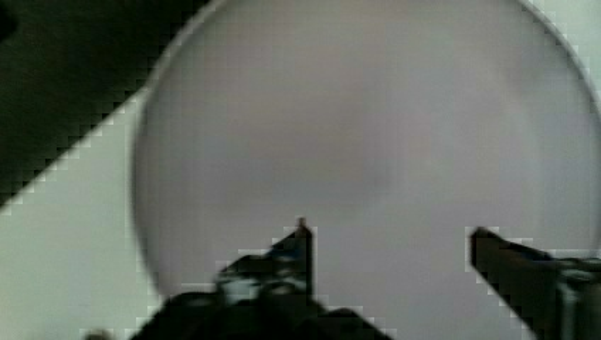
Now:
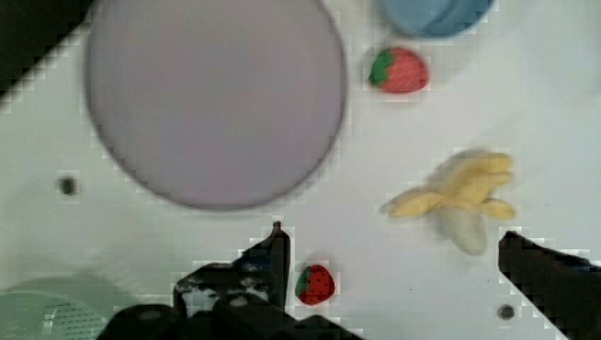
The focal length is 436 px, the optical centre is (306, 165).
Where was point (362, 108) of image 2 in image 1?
out of view
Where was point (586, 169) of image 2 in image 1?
[582, 14]
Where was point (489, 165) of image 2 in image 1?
out of view
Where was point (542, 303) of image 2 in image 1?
on the gripper
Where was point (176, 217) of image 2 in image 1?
out of view
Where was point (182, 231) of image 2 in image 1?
out of view
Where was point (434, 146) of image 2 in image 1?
out of view
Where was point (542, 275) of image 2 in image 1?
on the gripper
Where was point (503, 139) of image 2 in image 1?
out of view
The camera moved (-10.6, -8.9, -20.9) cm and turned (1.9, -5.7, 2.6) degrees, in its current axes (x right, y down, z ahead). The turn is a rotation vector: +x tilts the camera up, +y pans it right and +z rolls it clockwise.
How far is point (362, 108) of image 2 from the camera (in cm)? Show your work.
Same point in image 1: out of view, so can't triangulate
Depth by eye: about 46.0 cm
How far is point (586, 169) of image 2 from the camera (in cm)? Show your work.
Same point in image 1: (582, 14)
Lens distortion: small
Without the rotation = (582, 14) rotated by (-1.9, 5.7, -2.6) degrees = (636, 6)
Parallax in y = 6 - 169 = -163 px
Pixels from centre = 6 - 165 = -159 px
Depth = (focal length * move down - pixels from centre * move ahead) / parallax = (436 * (-8.9) - (-159) * (-20.9)) / (-163) = (-3880.4 - 3323.1) / (-163) = -7203.5 / (-163) = 44.2 cm
